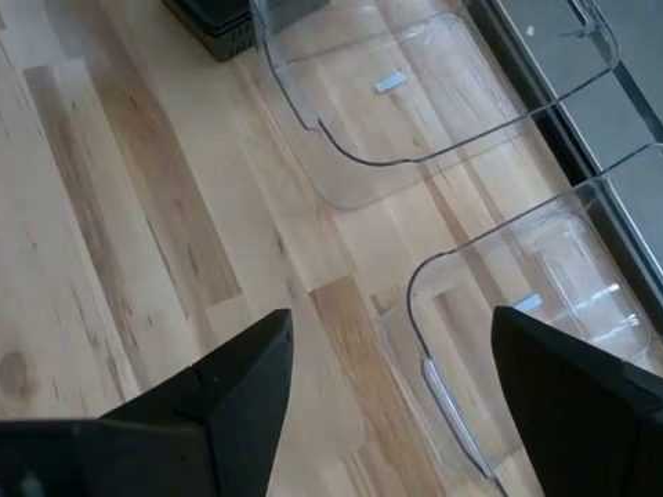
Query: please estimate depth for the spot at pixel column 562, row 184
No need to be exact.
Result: 42 centimeters from the camera.
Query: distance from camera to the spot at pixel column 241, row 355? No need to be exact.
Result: Roughly 8 centimeters from the viewpoint.
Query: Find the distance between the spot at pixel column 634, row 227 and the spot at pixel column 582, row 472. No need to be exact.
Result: About 41 centimeters apart.
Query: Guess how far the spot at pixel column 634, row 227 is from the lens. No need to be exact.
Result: It's about 40 centimeters away.
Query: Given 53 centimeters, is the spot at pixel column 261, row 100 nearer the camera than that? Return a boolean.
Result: true
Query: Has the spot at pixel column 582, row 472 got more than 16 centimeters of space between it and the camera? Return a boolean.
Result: false
